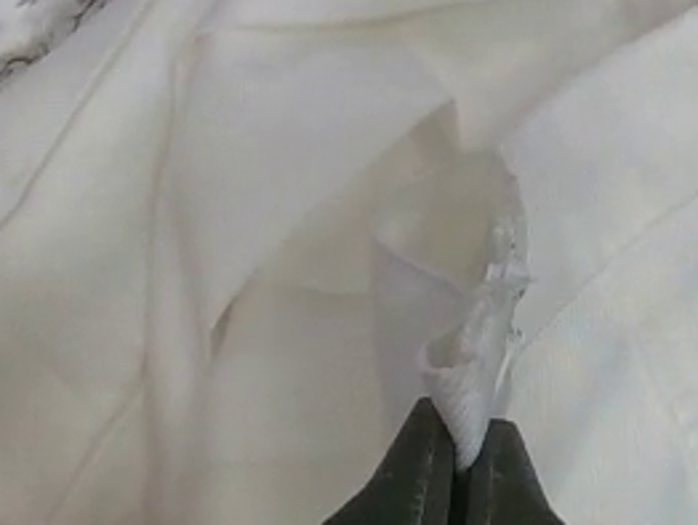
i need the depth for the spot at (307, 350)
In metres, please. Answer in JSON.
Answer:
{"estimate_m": 0.245}
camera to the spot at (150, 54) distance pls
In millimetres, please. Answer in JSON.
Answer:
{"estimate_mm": 268}
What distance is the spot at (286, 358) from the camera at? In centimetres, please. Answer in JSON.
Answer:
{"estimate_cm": 24.6}
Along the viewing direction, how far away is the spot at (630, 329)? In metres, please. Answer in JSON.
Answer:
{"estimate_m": 0.195}
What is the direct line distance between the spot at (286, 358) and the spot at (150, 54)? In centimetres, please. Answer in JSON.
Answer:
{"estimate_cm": 8.3}
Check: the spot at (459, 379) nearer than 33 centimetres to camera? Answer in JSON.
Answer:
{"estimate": true}
